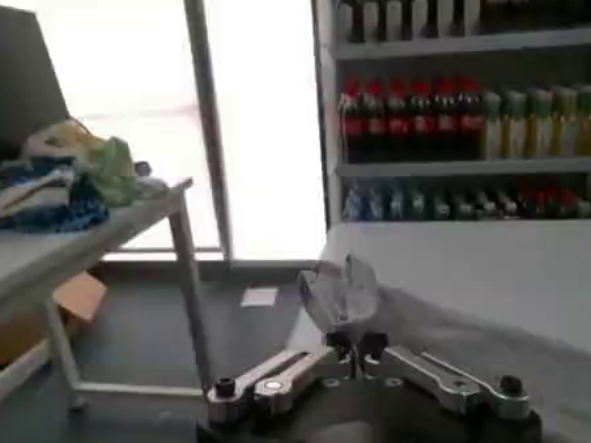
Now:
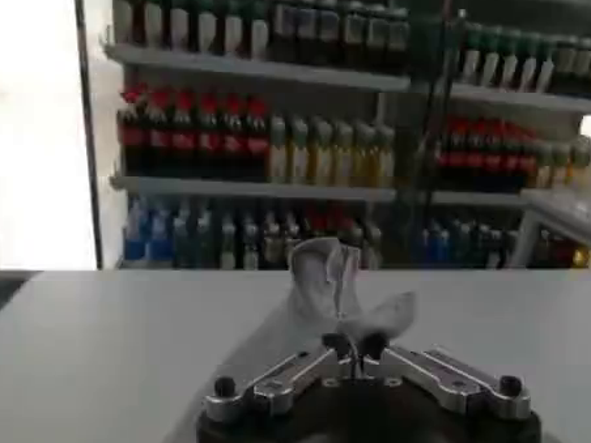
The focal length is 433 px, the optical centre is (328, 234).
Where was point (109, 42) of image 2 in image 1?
[332, 44]
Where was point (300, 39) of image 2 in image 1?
[514, 4]
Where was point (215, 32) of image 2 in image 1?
[427, 15]
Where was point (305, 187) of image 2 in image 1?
[523, 161]
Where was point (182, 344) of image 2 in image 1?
[487, 277]
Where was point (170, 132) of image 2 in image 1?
[387, 119]
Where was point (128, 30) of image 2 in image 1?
[349, 30]
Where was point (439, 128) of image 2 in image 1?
out of view
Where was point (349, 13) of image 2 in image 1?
out of view
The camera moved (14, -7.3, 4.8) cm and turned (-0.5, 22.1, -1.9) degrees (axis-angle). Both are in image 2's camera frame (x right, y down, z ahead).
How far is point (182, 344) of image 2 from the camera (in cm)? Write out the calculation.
Same point in image 1: (487, 277)
Lens distortion: small
Without the rotation = (487, 277) rotated by (0.5, -22.1, 1.9) degrees = (312, 273)
Disparity in x = 312 - 182 = 130 px
Pixels from centre = 312 - 328 = -16 px
Depth = (focal length × move right - pixels from centre × move ahead) / disparity = (433 × 14 - (-16) × 4.8) / 130 = (6062 - (-76.8)) / 130 = 6138.8 / 130 = 47.2 cm
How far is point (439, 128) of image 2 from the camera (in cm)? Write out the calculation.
Same point in image 1: out of view, so can't triangulate
Depth ≈ 130.6 cm
